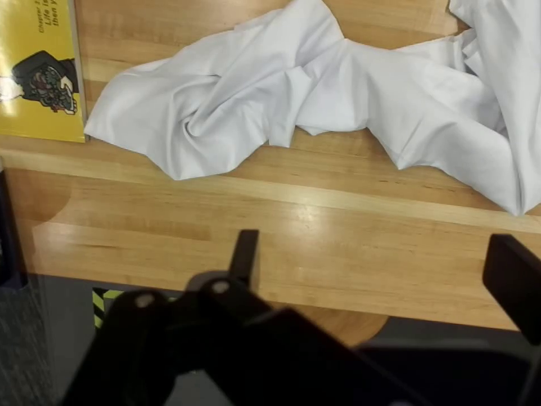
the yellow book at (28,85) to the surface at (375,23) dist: 16.3 inches
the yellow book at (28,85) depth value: 20.2 inches
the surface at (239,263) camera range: 5.1 inches
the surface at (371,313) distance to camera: 24.6 inches
